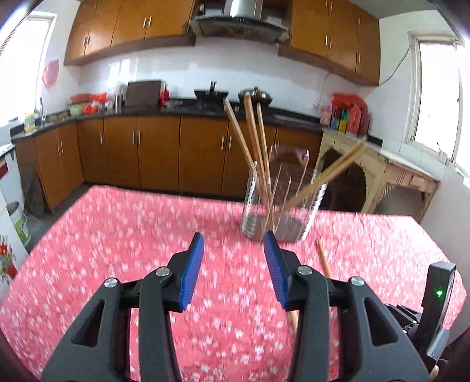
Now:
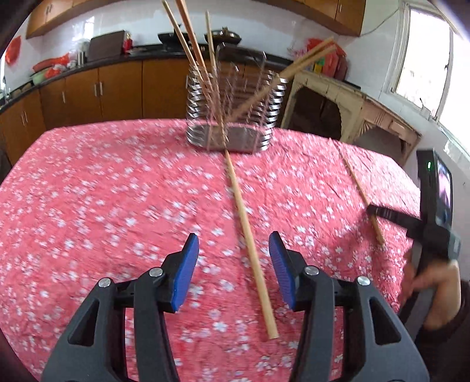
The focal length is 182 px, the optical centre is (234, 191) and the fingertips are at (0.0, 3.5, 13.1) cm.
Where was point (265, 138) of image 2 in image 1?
[306, 229]
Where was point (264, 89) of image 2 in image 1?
[307, 188]
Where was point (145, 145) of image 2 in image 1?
[206, 230]
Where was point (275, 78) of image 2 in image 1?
[317, 181]
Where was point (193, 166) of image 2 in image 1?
[251, 256]
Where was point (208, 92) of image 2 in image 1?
[265, 198]
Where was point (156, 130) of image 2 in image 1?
[212, 215]
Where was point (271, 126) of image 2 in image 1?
[311, 216]
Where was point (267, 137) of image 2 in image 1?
[307, 228]
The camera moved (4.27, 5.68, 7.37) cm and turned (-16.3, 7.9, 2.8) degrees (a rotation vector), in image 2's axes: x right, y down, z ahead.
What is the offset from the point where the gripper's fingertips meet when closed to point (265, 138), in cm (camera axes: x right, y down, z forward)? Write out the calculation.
Same point in image 1: (306, 229)
Lens distortion: too large to triangulate
Estimated depth ≈ 28.1 cm
Right of the camera ≈ 5.0 cm
Down from the camera ≈ -8.5 cm
Offset = (right, down, depth) − fingertips = (5.0, -8.5, 28.1) − (0.0, 3.5, 13.1) = (5.0, -12.0, 15.0) cm
Between the fingers? no
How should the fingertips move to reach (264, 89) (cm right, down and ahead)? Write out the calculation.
Same point in image 1: (307, 188)
Lens distortion: too large to triangulate
Estimated depth ≈ 23.3 cm
Right of the camera ≈ 4.3 cm
Down from the camera ≈ -14.8 cm
Offset = (right, down, depth) − fingertips = (4.3, -14.8, 23.3) − (0.0, 3.5, 13.1) = (4.3, -18.3, 10.2) cm
Between the fingers? no
